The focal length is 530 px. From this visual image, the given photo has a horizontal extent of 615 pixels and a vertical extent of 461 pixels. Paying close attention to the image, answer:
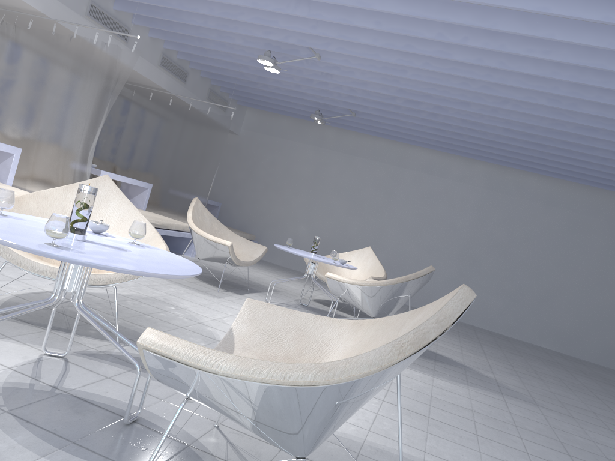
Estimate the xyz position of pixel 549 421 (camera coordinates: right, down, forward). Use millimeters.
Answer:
(1576, 1244, 3464)

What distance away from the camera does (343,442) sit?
213 cm

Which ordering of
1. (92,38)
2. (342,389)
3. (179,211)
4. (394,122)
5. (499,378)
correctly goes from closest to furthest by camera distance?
(342,389)
(499,378)
(92,38)
(179,211)
(394,122)

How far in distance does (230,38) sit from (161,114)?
1796mm

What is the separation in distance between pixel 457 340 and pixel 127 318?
416 centimetres

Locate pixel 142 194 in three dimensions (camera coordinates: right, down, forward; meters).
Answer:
(-2.15, -0.47, 6.91)

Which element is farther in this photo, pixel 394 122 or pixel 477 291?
pixel 477 291

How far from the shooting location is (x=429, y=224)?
8.59m

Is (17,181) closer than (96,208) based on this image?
No

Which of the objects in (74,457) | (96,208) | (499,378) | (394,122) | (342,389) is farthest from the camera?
(394,122)

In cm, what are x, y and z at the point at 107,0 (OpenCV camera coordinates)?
(-210, -242, 561)

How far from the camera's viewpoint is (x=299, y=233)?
360 inches

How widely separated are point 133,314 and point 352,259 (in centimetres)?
346

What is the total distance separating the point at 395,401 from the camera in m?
2.92

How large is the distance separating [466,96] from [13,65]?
4.39 meters

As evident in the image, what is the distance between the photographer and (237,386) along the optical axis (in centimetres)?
116

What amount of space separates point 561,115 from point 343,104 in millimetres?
2877

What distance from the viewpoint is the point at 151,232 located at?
291 cm

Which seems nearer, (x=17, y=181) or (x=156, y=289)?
(x=156, y=289)

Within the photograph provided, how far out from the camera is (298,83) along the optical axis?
661 centimetres

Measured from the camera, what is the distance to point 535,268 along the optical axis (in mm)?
8156

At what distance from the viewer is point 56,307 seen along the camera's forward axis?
6.90 feet

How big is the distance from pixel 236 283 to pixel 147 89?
3.41 meters
